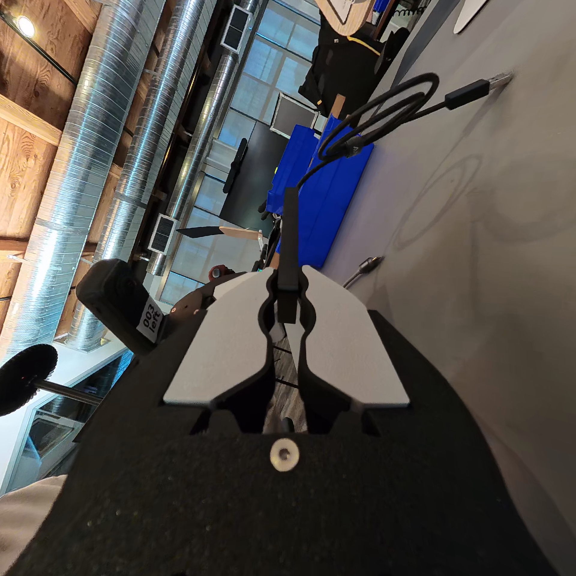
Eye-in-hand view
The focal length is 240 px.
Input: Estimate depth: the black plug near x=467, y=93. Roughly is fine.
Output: Looks like 7 in.
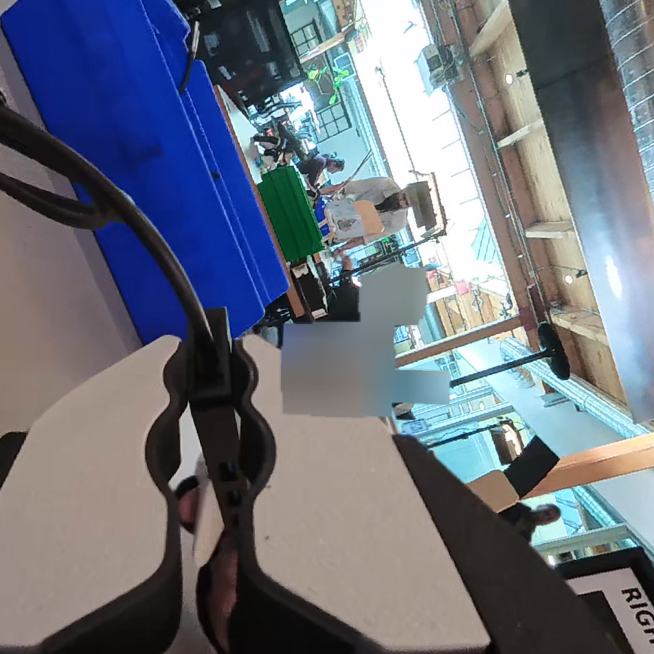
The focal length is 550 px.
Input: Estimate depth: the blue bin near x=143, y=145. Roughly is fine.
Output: Looks like 15 in.
